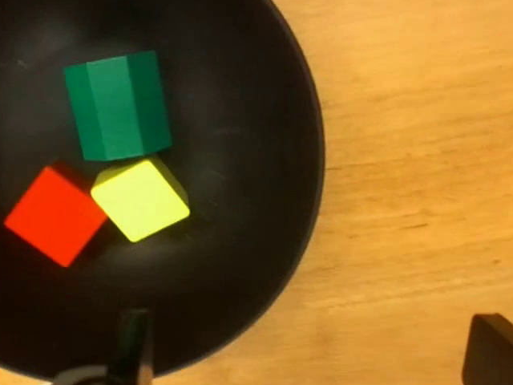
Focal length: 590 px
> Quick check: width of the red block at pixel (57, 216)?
approx. 3.4 cm
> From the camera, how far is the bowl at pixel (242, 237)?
approx. 26.0 cm
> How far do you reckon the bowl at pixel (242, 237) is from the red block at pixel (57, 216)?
approx. 8.1 cm
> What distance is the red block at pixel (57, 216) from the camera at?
approx. 25.5 cm
